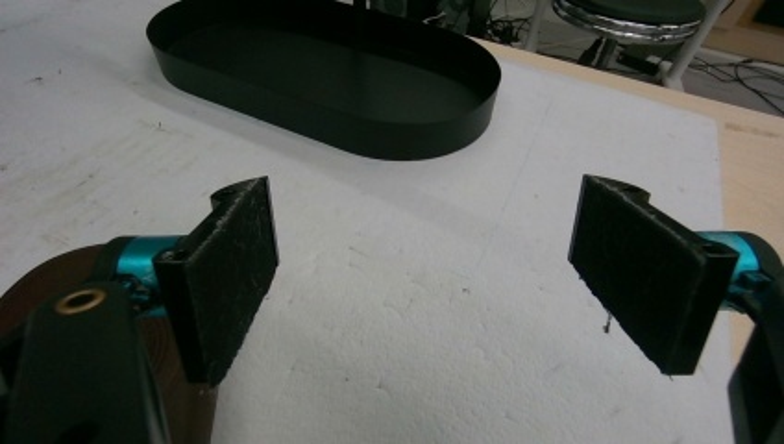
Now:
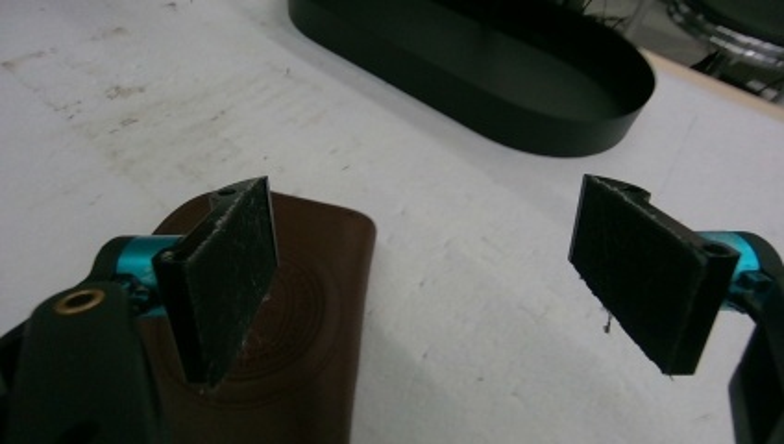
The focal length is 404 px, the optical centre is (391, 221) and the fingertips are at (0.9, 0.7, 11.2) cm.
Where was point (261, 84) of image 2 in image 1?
[132, 141]
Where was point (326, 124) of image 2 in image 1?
[197, 169]
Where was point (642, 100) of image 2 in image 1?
[490, 92]
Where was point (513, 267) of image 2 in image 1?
[379, 269]
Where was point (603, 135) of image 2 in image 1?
[463, 131]
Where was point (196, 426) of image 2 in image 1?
out of view
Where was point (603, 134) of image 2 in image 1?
[462, 130]
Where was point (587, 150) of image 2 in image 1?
[449, 148]
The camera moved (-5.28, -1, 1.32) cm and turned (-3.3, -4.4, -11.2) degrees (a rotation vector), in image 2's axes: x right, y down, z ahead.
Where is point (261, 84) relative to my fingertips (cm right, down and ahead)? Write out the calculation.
Same point in image 1: (132, 141)
Lens distortion: small
With the camera's turn undone = (132, 141) rotated by (3.3, 4.4, 11.2) degrees = (192, 76)
Shift in x = 192 - 261 = -69 px
Pixels from centre = 192 - 391 = -199 px
Depth = (focal length * move right - pixels from centre * move ahead) / shift = (404 * (-5.28) - (-199) * 1.32) / (-69) = (-2133.12 - (-262.68)) / (-69) = -1870.44 / (-69) = 27.1 cm
Right of the camera = (x - centre x) * depth / focal length = (261 - 391) * 27.1 / 404 = -8.7 cm
Down from the camera = (y - centre y) * depth / focal length = (84 - 221) * 27.1 / 404 = -9.2 cm
Offset = (right, down, depth) - fingertips = (-8.7, -9.2, 27.1) - (0.9, 0.7, 11.2) = (-9.6, -9.9, 15.9) cm
Between the fingers? no
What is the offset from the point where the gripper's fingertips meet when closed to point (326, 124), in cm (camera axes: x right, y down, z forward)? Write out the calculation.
Same point in image 1: (197, 169)
Lens distortion: small
With the camera's turn undone = (197, 169) rotated by (3.3, 4.4, 11.2) degrees = (247, 114)
Shift in x = 247 - 326 = -79 px
Pixels from centre = 247 - 391 = -144 px
Depth = (focal length * move right - pixels from centre * move ahead) / shift = (404 * (-5.28) - (-144) * 1.32) / (-79) = (-2133.12 - (-190.08)) / (-79) = -1943.04 / (-79) = 24.6 cm
Right of the camera = (x - centre x) * depth / focal length = (326 - 391) * 24.6 / 404 = -4.0 cm
Down from the camera = (y - centre y) * depth / focal length = (124 - 221) * 24.6 / 404 = -5.9 cm
Offset = (right, down, depth) - fingertips = (-4.0, -5.9, 24.6) - (0.9, 0.7, 11.2) = (-4.9, -6.6, 13.4) cm
Between the fingers? no
